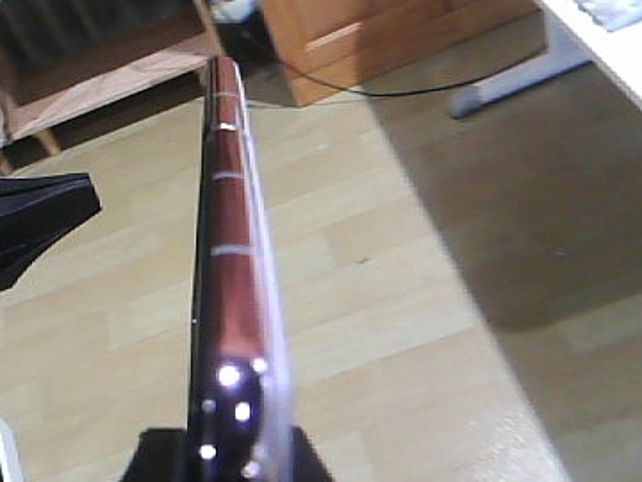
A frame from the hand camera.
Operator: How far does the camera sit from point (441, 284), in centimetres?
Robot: 159.7 centimetres.
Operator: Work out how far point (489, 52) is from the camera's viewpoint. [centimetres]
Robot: 203.0 centimetres.
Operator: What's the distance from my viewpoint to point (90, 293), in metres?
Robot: 1.862 metres.
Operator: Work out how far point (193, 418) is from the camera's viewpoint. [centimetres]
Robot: 9.6 centimetres.
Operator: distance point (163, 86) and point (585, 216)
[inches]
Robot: 48.1 inches.
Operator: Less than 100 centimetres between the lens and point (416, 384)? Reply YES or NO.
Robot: NO.
